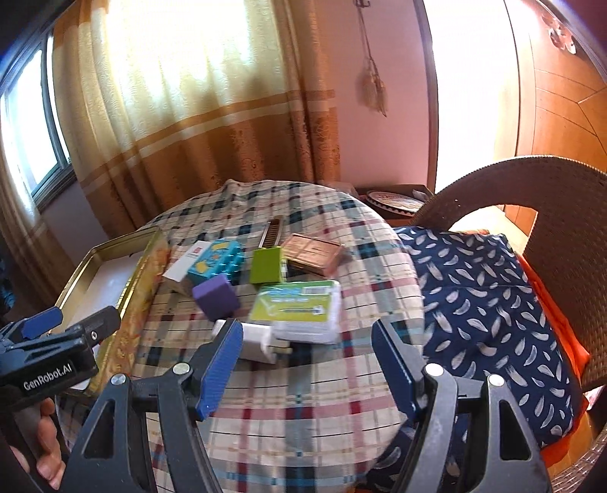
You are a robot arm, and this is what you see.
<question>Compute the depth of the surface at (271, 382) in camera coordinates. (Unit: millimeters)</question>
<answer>165</answer>
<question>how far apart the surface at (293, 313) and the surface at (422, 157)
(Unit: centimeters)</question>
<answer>99.7</answer>
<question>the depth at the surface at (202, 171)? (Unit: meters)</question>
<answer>0.648</answer>
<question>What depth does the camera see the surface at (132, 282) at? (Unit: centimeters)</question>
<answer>22.1</answer>
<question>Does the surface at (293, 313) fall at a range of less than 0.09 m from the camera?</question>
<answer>nope</answer>
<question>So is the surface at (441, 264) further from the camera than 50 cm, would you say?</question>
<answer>nope</answer>
